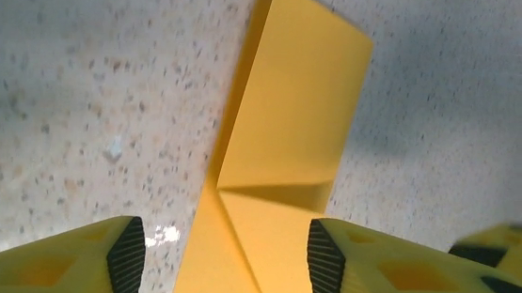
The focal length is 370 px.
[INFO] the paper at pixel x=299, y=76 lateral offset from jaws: Right: 1.5 in.
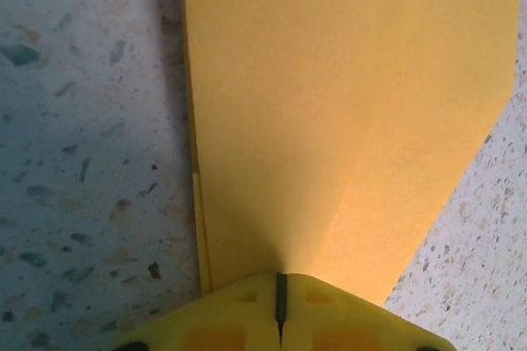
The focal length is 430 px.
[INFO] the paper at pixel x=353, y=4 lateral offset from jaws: Right: 0.5 in.
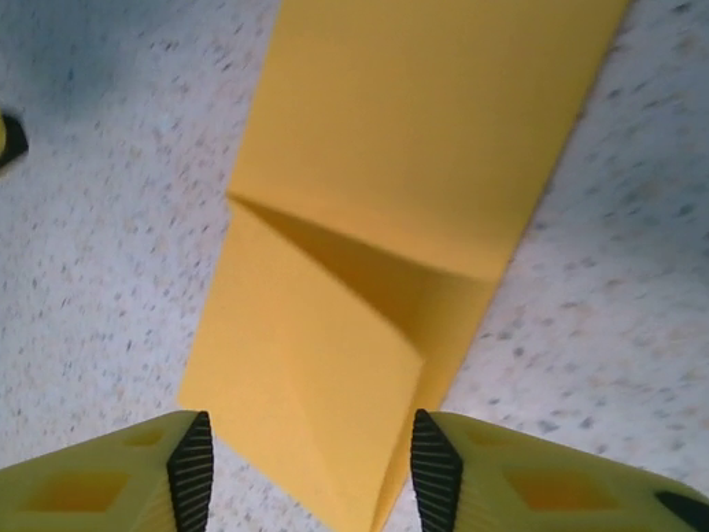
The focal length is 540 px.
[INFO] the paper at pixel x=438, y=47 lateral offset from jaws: Right: 1.4 in.
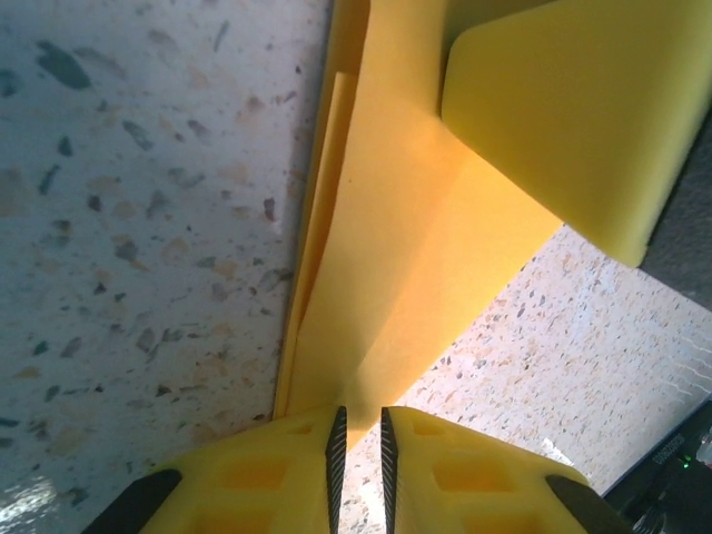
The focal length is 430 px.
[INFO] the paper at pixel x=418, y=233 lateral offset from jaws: Right: 0.4 in.
